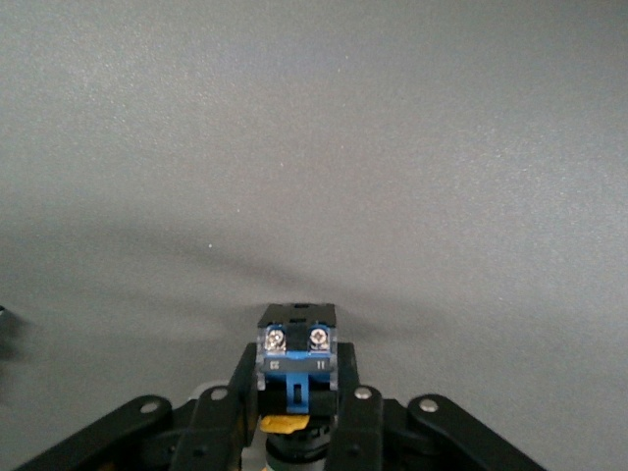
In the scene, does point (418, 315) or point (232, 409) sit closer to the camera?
point (232, 409)

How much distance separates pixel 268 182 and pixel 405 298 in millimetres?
80

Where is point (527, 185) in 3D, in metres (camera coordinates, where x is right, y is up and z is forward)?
(0.093, 0.023, 0.167)

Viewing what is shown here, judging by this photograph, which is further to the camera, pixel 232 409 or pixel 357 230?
pixel 357 230

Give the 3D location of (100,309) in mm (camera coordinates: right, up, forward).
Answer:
(-97, -33, 169)

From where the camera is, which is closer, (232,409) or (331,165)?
(232,409)

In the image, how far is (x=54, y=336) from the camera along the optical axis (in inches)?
6.69

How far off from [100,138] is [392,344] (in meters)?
0.158

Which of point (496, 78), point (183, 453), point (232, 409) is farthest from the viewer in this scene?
point (496, 78)

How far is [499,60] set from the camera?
16.3 cm

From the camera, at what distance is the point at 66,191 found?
16.5 cm

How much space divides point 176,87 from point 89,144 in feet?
0.149

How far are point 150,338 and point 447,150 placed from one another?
0.156m

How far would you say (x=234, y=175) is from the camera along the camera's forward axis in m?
0.166

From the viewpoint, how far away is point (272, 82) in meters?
0.163

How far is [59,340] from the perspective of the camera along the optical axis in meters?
0.170

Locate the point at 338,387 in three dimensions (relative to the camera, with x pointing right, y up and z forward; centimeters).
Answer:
(0.8, -5.3, 13.4)

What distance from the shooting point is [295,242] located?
0.168 m

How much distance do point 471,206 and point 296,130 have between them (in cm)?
8.4

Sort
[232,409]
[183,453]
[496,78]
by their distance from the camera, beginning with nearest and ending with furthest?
[183,453] < [232,409] < [496,78]

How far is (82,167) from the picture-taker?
0.165 m

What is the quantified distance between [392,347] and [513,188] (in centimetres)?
8.9

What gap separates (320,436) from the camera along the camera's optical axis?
0.468 ft
